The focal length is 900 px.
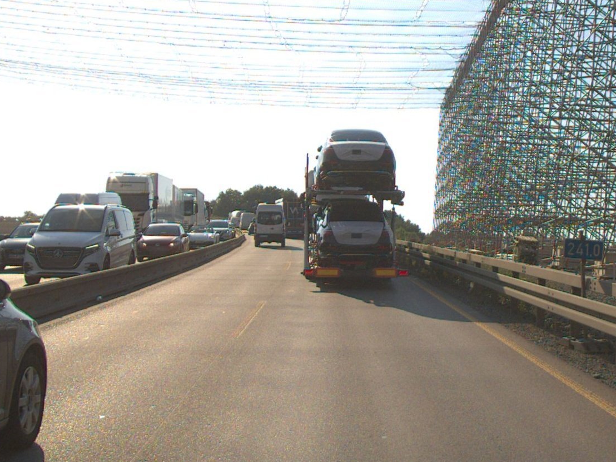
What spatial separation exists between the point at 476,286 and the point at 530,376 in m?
11.2

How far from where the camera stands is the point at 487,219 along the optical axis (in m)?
56.5

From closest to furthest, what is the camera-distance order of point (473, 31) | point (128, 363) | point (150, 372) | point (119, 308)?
point (150, 372) → point (128, 363) → point (119, 308) → point (473, 31)

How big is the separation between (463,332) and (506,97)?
4085 cm

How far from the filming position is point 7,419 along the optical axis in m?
5.69

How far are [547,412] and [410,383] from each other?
164 centimetres

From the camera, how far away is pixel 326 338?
1207 centimetres

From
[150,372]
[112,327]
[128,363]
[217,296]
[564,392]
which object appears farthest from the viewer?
[217,296]

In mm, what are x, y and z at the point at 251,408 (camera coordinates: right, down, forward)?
(-466, 1404, 7521)

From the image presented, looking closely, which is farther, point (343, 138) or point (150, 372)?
point (343, 138)

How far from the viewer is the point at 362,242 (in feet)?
68.7

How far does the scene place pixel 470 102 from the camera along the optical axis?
2756 inches

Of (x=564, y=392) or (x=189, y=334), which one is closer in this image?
(x=564, y=392)

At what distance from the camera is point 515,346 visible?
11442 millimetres

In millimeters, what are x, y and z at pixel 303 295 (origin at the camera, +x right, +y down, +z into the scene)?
(-82, 1323, 19410)

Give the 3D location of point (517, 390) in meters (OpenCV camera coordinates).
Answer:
(1.98, 1.43, 8.36)

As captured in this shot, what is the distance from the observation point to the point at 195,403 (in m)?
7.73

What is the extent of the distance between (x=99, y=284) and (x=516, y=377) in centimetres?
1113

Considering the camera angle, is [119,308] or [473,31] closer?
[119,308]

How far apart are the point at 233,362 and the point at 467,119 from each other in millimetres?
64721

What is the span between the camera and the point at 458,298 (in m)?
18.9

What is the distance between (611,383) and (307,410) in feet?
10.5

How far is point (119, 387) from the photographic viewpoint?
335 inches
